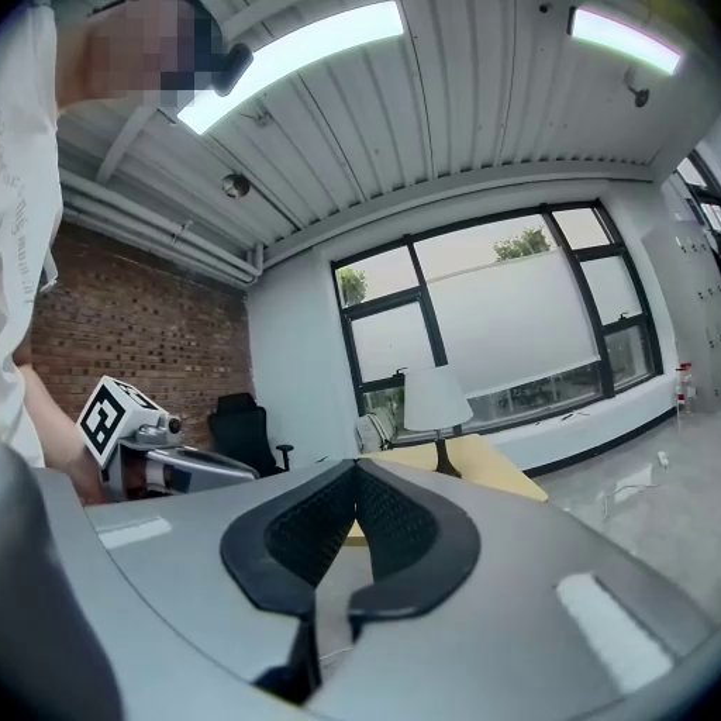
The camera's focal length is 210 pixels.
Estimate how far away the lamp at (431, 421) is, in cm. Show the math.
True span ≈ 18.0 cm
Edges: (404, 421), (468, 421)
Span in the image = 468 − 404 = 64 px
Depth = focal length × true span / span in the image = 210 × 18.0 / 64 = 59.1 cm
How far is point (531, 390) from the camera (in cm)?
173.0
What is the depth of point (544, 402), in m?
1.68
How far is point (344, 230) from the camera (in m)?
2.02
